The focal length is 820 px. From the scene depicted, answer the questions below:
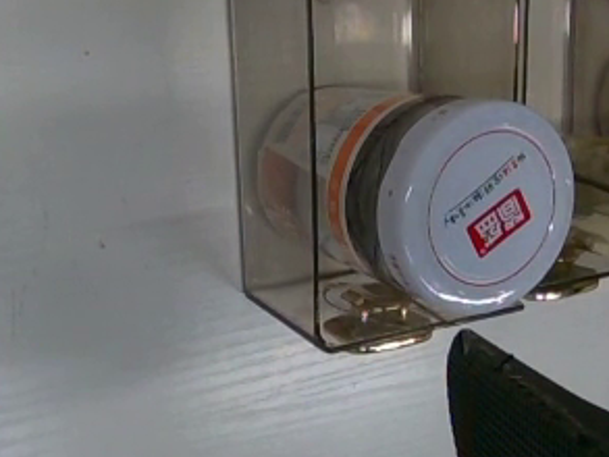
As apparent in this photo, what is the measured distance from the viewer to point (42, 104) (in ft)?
0.863

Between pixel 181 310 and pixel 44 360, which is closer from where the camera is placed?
pixel 44 360

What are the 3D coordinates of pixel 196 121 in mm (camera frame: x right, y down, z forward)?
(-39, -38, 289)

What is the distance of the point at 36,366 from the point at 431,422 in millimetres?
177

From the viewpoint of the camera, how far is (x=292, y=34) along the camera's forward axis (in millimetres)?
300

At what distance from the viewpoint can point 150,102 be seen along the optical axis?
0.280 m

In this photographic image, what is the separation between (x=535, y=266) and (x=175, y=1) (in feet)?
0.480

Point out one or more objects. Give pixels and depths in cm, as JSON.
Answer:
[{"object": "white-lidded jar", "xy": [468, 206], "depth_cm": 22.9}]

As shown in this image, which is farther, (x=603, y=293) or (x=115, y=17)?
(x=603, y=293)

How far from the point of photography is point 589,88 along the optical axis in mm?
372

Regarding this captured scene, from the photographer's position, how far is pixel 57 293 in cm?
27.6

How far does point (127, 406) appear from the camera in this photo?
0.296 metres

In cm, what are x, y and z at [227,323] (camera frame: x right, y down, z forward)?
(-3.0, 3.6, 30.9)

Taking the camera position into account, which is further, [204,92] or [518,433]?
[204,92]

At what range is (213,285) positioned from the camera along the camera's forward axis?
303mm

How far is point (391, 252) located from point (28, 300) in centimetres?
12.8

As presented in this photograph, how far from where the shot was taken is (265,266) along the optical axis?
1.001ft
